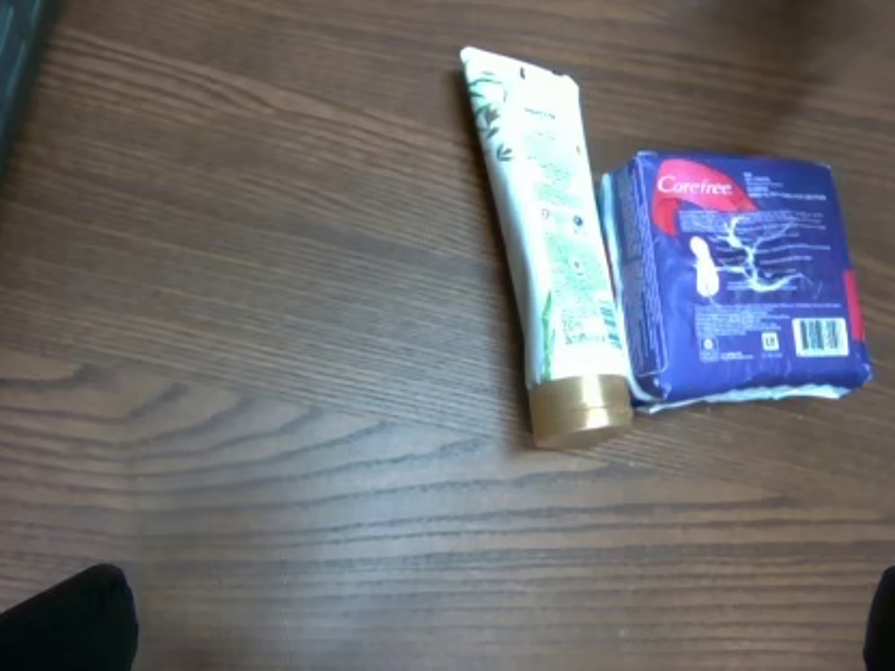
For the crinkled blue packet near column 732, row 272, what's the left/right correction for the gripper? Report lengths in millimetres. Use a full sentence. Measured sideways from the fingers, the position of the crinkled blue packet near column 732, row 272 is 119 mm right.
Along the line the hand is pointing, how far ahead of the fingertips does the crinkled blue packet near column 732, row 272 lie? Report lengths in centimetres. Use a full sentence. The crinkled blue packet near column 732, row 272 lies ahead of the gripper tips, along the gripper axis, by 25.4 cm.
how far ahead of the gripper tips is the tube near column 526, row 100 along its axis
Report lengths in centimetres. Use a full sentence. Looking down the gripper's axis, the fingertips are behind the tube near column 526, row 100 by 31.7 cm.
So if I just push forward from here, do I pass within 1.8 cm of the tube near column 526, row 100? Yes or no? No
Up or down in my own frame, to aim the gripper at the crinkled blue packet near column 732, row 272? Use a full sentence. In the gripper frame, pointing straight at the crinkled blue packet near column 732, row 272 requires the gripper to move down.
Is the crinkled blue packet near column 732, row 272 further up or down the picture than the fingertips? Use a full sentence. In the picture, the crinkled blue packet near column 732, row 272 appears further up.
